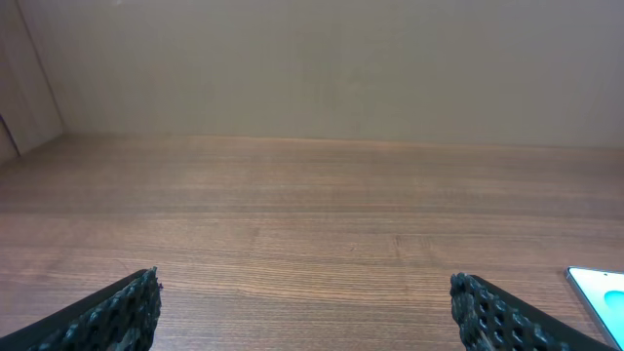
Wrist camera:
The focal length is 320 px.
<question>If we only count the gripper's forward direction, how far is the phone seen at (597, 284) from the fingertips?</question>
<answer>about 6.3 inches</answer>
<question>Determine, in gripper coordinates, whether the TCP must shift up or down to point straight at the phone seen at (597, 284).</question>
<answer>down</answer>
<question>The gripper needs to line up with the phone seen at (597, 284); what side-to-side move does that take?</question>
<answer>right: 11.1 inches</answer>
